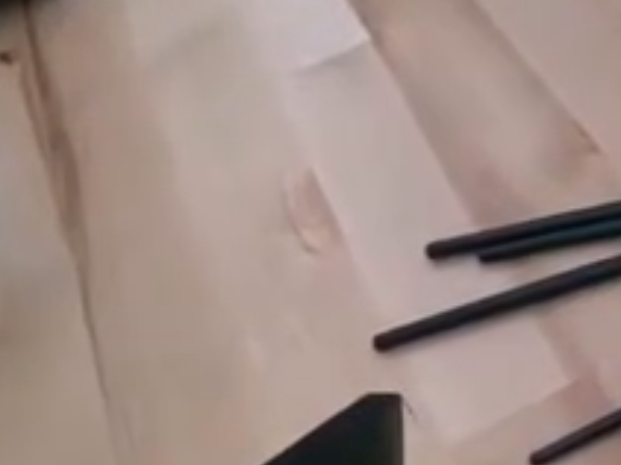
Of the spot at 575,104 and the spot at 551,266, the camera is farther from the spot at 575,104.
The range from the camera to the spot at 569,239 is 29.5 cm.
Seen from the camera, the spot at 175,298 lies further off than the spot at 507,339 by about 5.8 cm.
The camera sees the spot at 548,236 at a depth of 29.7 cm.
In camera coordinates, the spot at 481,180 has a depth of 32.9 cm.
